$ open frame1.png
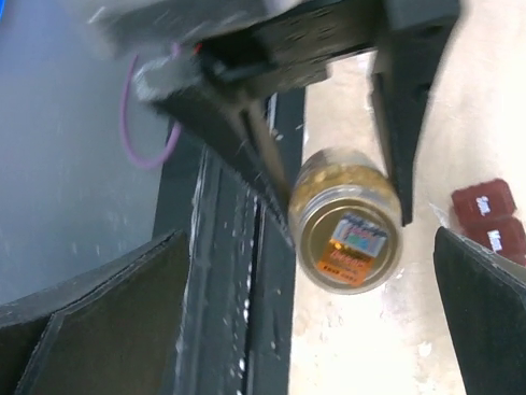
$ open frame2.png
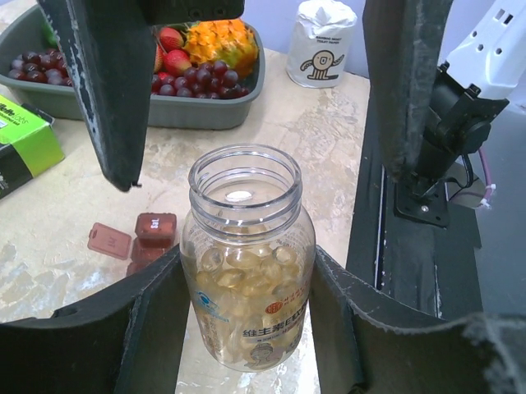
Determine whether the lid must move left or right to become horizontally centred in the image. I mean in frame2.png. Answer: right
